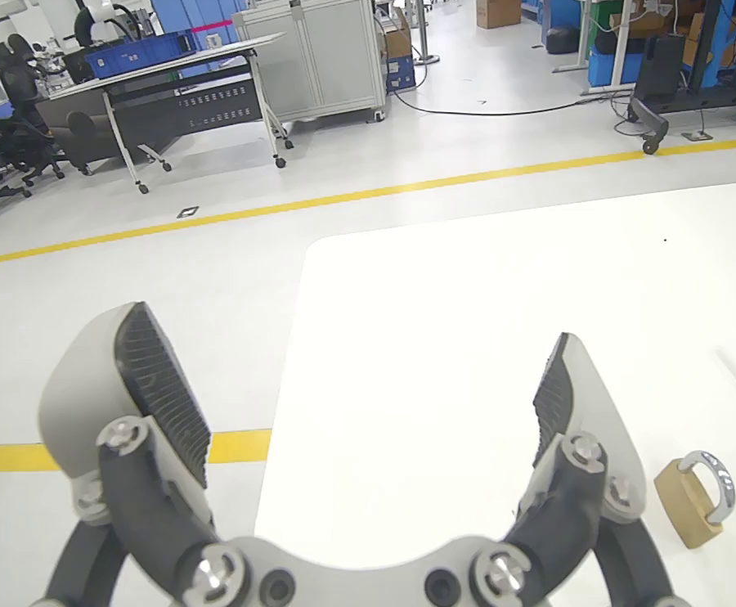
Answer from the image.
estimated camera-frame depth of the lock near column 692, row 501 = 213 mm
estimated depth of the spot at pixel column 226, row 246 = 1910 mm
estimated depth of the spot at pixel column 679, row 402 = 285 mm
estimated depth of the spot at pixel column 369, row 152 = 2512 mm
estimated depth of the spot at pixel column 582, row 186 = 1856 mm
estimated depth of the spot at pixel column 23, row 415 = 1346 mm
